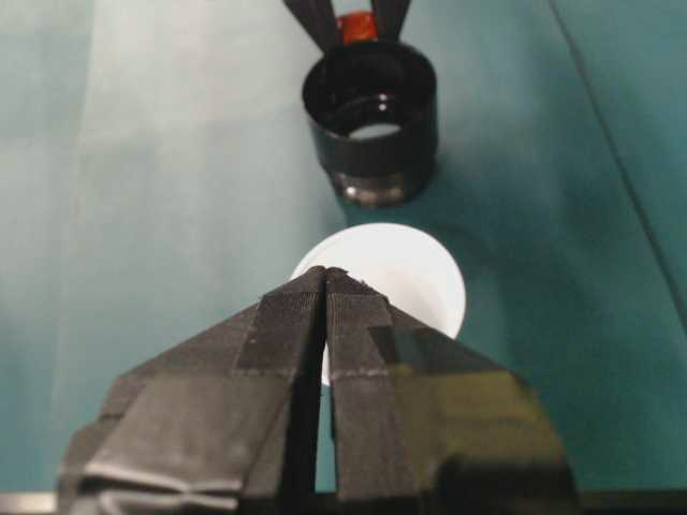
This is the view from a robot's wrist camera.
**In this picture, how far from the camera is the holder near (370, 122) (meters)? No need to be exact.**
0.38 metres.

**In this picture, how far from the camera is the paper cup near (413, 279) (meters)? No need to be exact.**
0.35 metres.

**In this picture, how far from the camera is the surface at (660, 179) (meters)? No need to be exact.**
0.37 metres.

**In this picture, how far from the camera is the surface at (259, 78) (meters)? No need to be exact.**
0.46 metres.

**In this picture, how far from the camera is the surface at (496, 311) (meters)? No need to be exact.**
0.34 metres.

